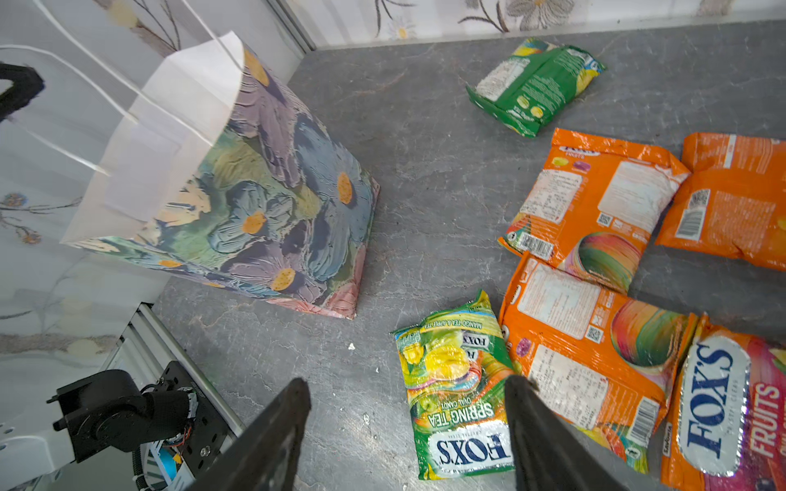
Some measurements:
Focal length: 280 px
If you faced the camera, which of your ears, right or left, would be farther from the green packet near (530, 86)? right
If the image is revealed gradually from the bottom up, which of the green packet near (530, 86) or the orange-yellow packet near (599, 346) appears first? the orange-yellow packet
If paint floods the photo upward from the bottom, does the orange packet near (607, 183) stay clear of it longer than the green packet near (530, 86)? no
Towing the green packet near (530, 86) and the orange-yellow packet near (599, 346) away from the lens together, is the orange-yellow packet near (599, 346) the trailing one? yes
Moving straight from the camera at a steady speed, which of the orange-yellow packet near (599, 346) or the green packet near (530, 86) would be reached later? the green packet
